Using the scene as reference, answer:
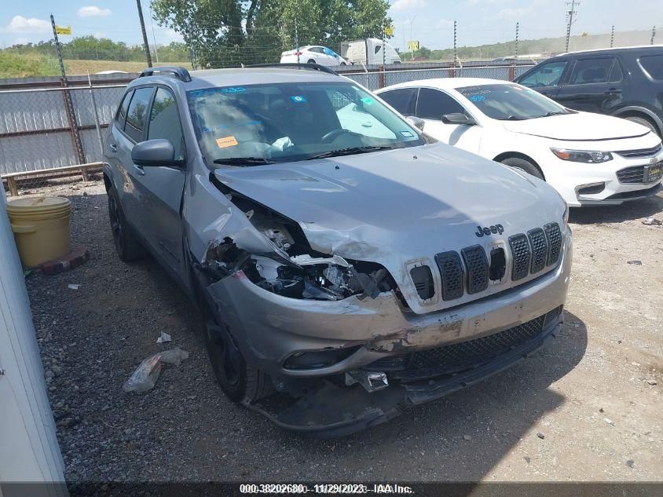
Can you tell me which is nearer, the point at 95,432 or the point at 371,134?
the point at 95,432

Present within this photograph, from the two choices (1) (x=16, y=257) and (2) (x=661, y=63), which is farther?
(2) (x=661, y=63)

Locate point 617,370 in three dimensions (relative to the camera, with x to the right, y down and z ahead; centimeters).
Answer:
(184, 79, 333)

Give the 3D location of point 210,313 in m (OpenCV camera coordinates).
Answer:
(-0.73, 0.39, 3.12)

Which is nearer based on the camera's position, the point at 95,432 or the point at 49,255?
the point at 95,432

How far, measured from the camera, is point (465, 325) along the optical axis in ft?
8.18

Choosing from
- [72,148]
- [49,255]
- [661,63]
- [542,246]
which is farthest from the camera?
[72,148]

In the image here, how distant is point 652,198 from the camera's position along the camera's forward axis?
718 cm

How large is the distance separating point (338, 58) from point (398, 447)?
27057mm

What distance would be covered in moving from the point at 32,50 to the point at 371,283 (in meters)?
44.0

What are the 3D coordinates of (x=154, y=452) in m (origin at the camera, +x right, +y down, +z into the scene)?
(-0.95, 1.09, 2.76)

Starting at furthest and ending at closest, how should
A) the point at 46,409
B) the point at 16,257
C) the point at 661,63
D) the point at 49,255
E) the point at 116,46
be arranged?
1. the point at 116,46
2. the point at 661,63
3. the point at 49,255
4. the point at 16,257
5. the point at 46,409

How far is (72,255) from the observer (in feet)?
18.4

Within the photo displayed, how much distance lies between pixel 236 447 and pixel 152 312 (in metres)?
2.02

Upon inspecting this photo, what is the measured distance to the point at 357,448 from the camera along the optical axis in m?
2.74

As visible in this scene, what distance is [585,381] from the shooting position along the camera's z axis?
127 inches

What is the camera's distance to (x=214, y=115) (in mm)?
3551

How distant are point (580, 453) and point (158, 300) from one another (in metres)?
3.52

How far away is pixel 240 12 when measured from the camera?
101 feet

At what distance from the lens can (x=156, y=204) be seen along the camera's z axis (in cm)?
382

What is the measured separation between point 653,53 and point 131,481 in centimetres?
968

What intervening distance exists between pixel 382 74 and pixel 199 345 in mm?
11846

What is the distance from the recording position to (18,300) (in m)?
2.77
